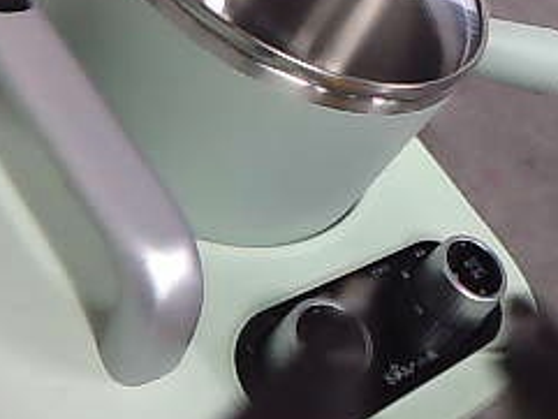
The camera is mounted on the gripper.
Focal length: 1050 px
Width of the knob located at (457, 278) please.
A. 70 millimetres B. 127 millimetres C. 38 millimetres
=> C.
From the camera, how far is the knob located at (457, 278)?
A. 412 millimetres B. 899 millimetres
=> A.
